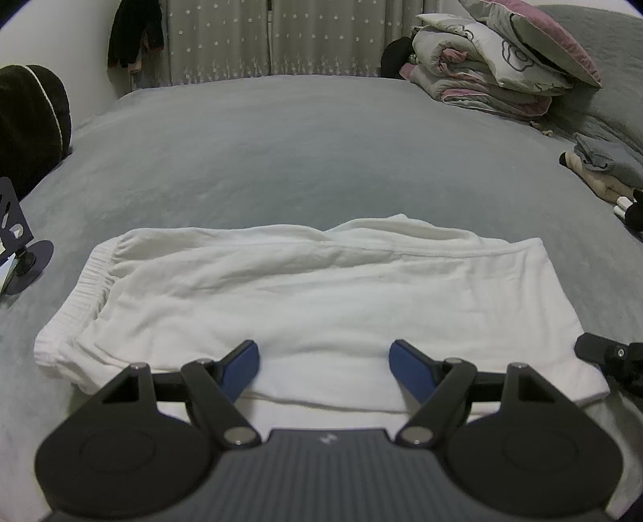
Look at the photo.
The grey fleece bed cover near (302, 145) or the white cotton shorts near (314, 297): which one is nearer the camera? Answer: the white cotton shorts
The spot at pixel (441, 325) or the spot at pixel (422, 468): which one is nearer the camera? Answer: the spot at pixel (422, 468)
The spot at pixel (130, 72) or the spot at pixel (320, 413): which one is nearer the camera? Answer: the spot at pixel (320, 413)
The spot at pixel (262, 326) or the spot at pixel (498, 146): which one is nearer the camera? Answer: the spot at pixel (262, 326)
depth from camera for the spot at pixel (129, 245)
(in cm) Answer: 17.4cm
